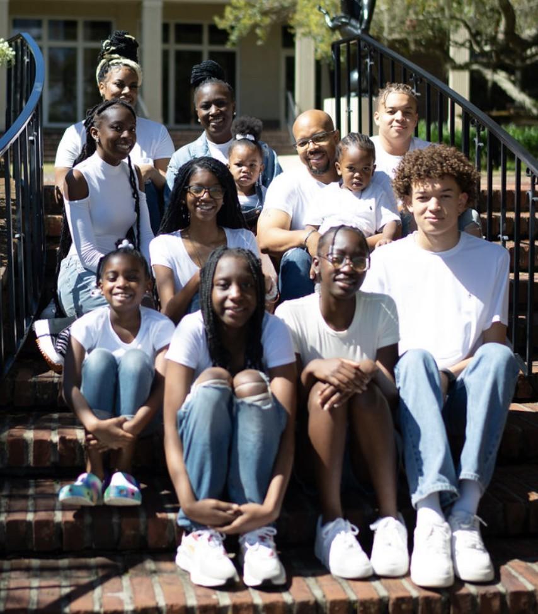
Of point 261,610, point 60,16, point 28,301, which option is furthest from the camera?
point 60,16

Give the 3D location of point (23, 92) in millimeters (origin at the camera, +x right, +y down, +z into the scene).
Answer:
(-1531, -1335, 6379)

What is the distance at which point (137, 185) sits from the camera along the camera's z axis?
5.04 meters

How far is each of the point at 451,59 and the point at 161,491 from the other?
1466cm

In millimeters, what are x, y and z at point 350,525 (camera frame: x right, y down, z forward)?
(297, 794, 3719)

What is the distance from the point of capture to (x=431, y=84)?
5953 millimetres

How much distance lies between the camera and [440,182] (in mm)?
4223

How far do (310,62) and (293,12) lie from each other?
233cm

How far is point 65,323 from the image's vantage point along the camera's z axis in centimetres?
468

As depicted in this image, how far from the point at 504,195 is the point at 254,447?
2.37 meters

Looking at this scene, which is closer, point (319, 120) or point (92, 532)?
point (92, 532)

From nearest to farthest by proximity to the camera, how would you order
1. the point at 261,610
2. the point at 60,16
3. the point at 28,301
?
the point at 261,610
the point at 28,301
the point at 60,16

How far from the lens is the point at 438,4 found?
54.4 ft

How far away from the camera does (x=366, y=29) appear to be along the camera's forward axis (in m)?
7.18

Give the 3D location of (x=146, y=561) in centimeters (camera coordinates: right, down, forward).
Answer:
(-45, 94, 375)

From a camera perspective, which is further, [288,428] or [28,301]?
[28,301]

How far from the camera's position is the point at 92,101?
2373 cm

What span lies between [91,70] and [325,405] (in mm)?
21092

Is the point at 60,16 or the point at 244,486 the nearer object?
the point at 244,486

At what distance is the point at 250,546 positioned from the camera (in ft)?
11.7

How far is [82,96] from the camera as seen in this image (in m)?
23.4

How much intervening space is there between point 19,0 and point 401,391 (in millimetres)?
21477

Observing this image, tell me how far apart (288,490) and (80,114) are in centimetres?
2031
